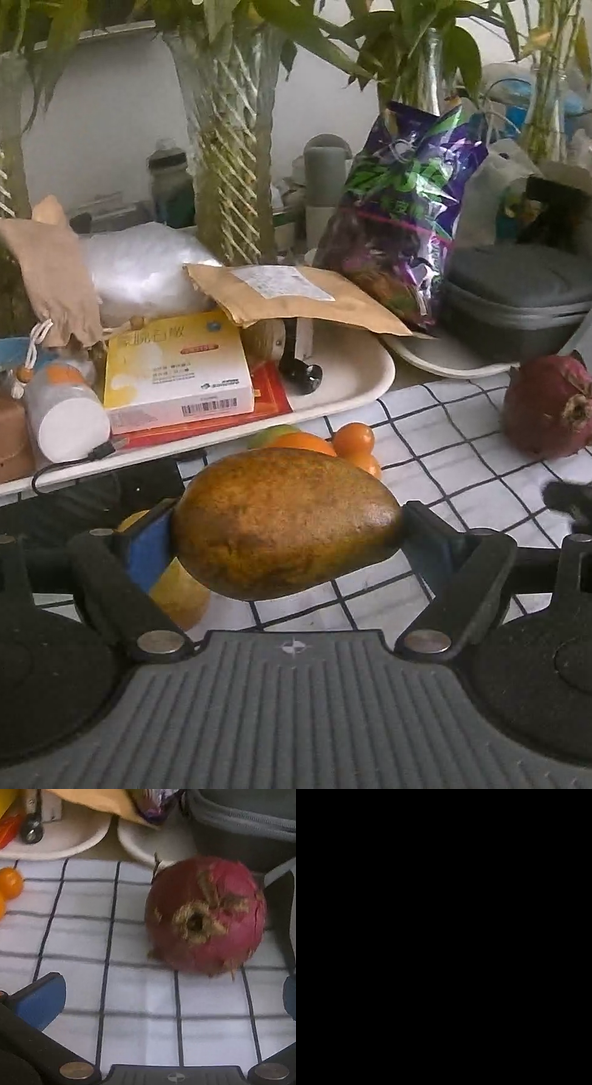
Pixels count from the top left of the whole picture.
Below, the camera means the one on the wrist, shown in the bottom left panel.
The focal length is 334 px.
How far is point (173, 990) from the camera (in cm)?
20.7
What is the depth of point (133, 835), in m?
0.31
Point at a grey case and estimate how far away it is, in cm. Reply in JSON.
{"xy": [264, 809], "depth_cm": 24.9}
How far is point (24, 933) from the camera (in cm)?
22.4
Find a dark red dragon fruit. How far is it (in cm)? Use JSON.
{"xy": [207, 915], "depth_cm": 17.8}
